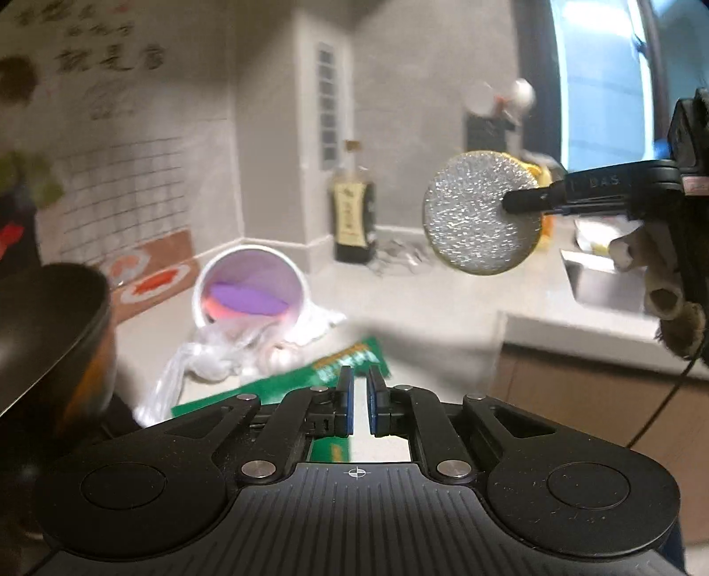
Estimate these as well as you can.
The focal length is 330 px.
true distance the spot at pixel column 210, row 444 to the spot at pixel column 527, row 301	0.58 m
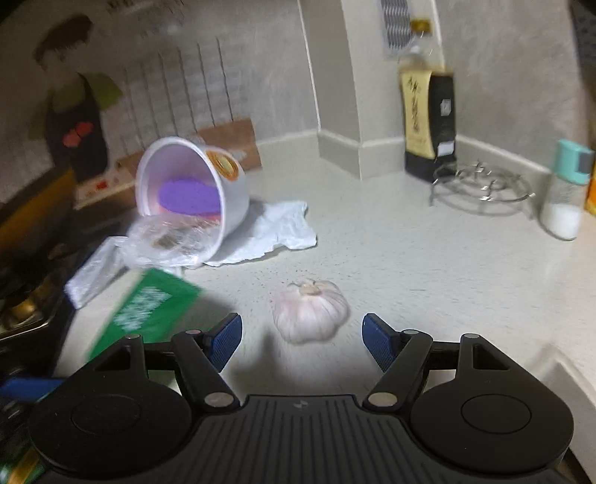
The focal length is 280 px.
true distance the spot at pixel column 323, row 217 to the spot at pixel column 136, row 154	0.44 m
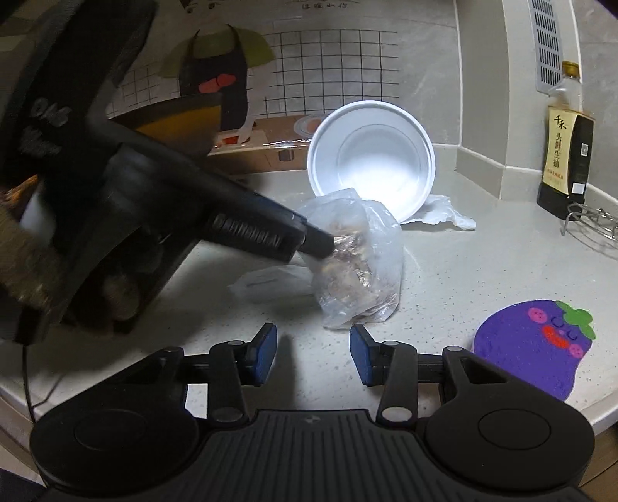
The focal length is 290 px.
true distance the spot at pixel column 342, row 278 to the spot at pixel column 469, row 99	0.55 m
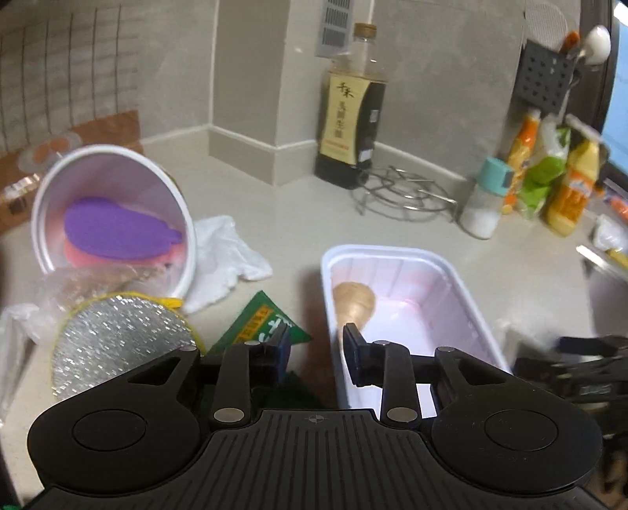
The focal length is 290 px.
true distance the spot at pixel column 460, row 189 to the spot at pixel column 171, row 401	0.49 m
